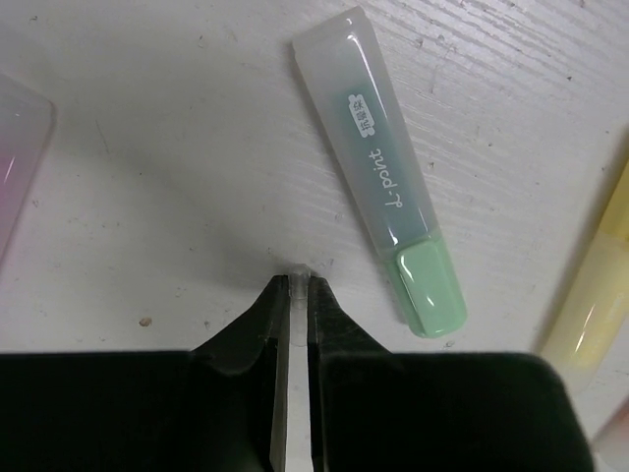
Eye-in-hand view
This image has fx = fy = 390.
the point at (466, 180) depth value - 13.3 cm
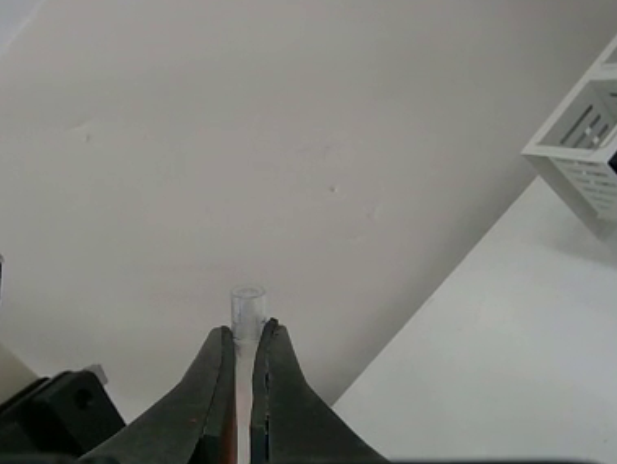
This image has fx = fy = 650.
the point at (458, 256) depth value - 82.8 cm
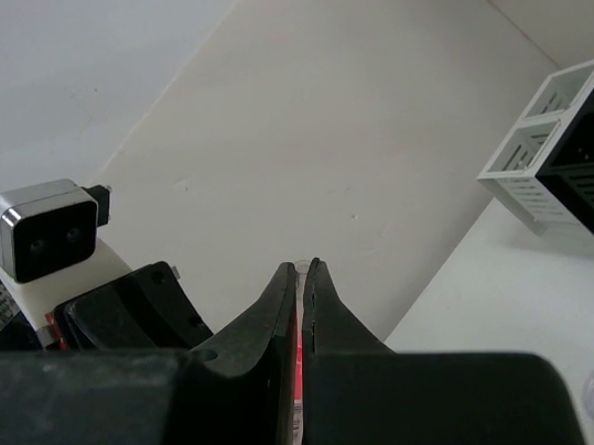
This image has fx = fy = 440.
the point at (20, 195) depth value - 20.4 cm
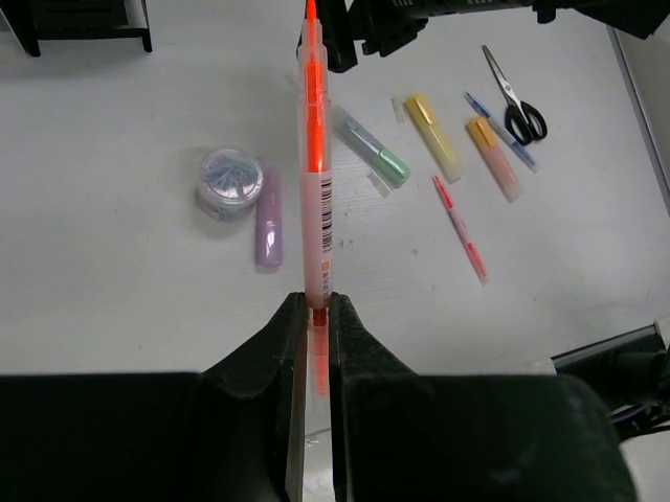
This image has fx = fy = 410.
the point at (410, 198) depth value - 48.8 cm
